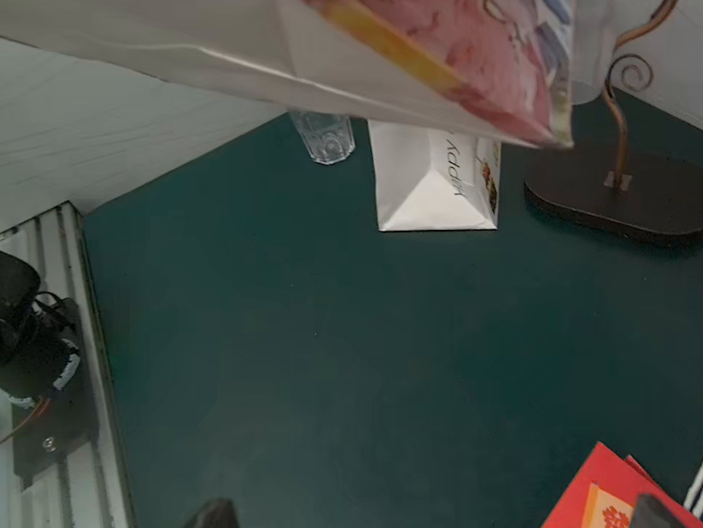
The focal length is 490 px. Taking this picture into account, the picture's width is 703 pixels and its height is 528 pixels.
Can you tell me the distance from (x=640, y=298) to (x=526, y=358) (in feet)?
0.429

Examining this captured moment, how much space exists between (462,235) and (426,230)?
0.144 ft

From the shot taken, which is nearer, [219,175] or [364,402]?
[364,402]

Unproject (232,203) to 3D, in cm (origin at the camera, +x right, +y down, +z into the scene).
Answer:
(-15.7, -8.0, 70.4)

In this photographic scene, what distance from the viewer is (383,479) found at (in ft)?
1.352

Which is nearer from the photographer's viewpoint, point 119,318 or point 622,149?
point 622,149

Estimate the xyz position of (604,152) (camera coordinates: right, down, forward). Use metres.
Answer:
(0.315, -0.129, 0.567)

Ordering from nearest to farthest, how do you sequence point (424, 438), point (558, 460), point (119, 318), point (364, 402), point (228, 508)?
point (228, 508)
point (558, 460)
point (424, 438)
point (364, 402)
point (119, 318)

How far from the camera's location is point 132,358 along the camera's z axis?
0.568 meters

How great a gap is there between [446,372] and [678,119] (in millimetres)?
465

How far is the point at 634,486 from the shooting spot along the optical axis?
1.104ft

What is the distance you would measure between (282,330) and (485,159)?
288 millimetres

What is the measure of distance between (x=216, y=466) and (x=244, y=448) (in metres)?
0.026

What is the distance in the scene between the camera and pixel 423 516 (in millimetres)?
385

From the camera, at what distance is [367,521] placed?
395 mm

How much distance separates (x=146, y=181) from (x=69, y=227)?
4.95 inches

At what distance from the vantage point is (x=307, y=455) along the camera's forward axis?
0.444 meters

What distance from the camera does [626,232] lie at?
1.623ft

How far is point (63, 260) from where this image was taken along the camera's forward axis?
0.696 meters

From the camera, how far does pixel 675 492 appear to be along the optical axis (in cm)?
34.1

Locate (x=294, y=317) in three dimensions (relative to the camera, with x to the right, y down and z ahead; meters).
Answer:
(-0.056, 0.052, 0.546)

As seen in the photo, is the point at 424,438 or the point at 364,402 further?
the point at 364,402

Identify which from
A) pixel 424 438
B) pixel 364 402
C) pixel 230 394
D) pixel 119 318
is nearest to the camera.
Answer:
pixel 424 438
